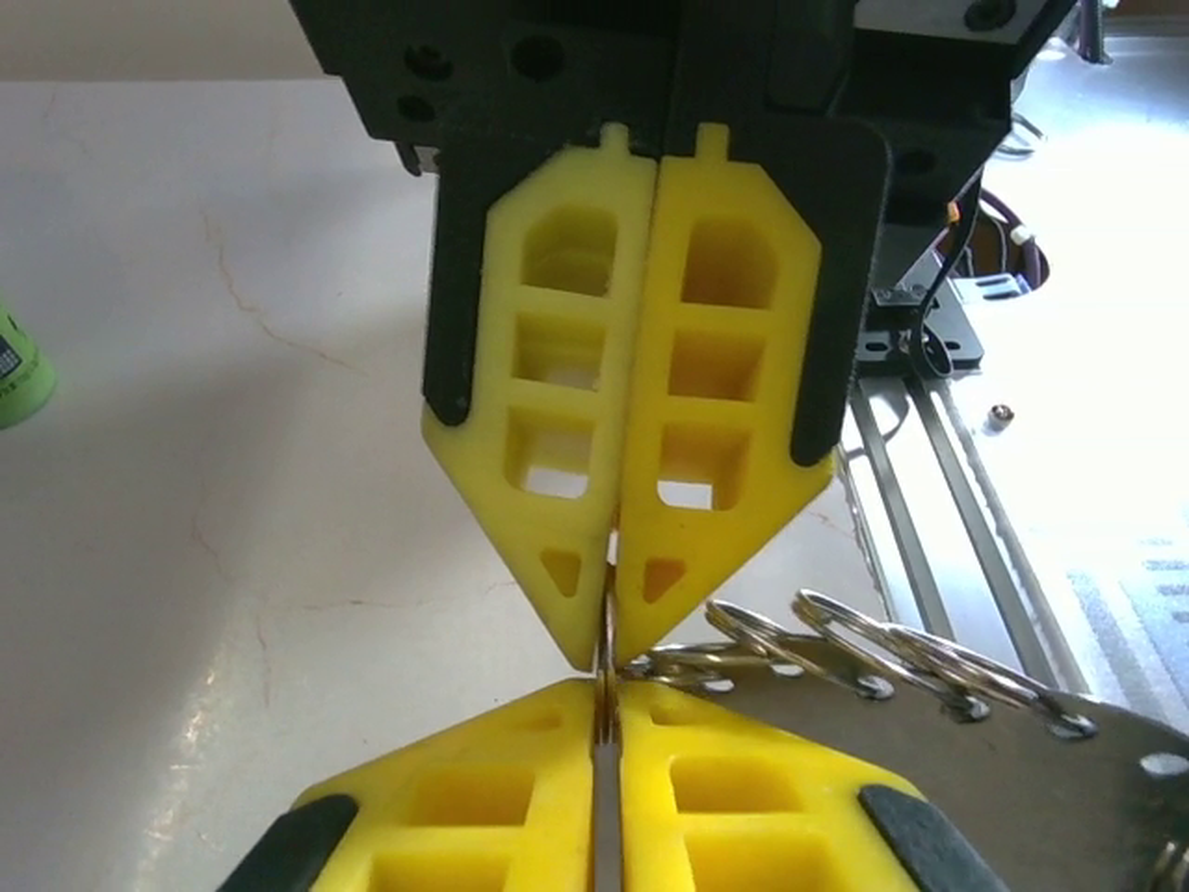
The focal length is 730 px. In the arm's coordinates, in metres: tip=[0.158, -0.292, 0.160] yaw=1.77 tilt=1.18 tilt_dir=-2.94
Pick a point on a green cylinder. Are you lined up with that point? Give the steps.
Green cylinder: at (26, 372)
Going straight down, the gripper lands at: (607, 716)
Error right in the image: about -0.256 m
Error up in the image: about 0.201 m
Image right, in the arm's axes = (cos(yaw), sin(yaw)) = (cos(1.77), sin(1.77)) = (-0.198, 0.980)
Image up, in the arm's axes = (-sin(yaw), cos(yaw)) = (-0.980, -0.198)
Move = error right * image right + error up * image up = -0.256 * (-0.198, 0.980) + 0.201 * (-0.980, -0.198) = (-0.146, -0.291) m
Target = tip + move = (0.158, -0.292) + (-0.146, -0.291) = (0.012, -0.583) m
Distance to move = sqrt((-0.146)^2 + (-0.291)^2) = 0.326 m
Lined up (within 0.02 m)? 0.326 >= 0.02, so no
